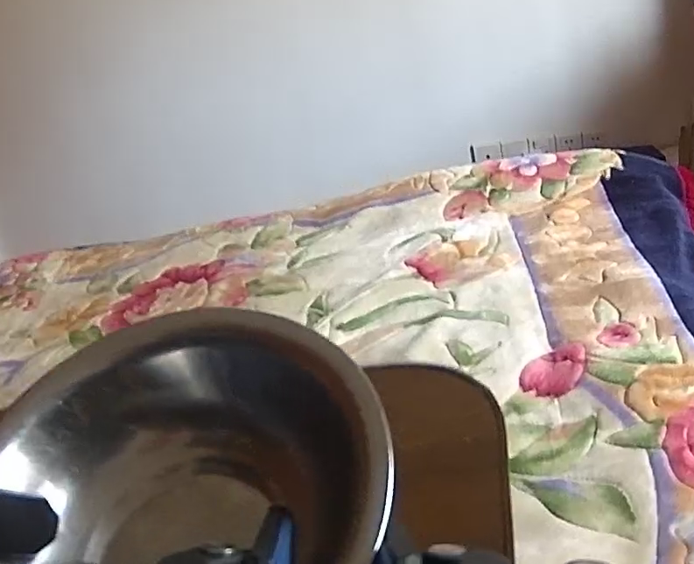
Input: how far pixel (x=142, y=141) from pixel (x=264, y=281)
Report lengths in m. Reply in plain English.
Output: It comes to 1.21 m.
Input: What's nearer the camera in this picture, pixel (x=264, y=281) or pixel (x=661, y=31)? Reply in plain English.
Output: Pixel (x=264, y=281) is closer.
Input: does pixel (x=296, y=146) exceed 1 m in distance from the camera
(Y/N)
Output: Y
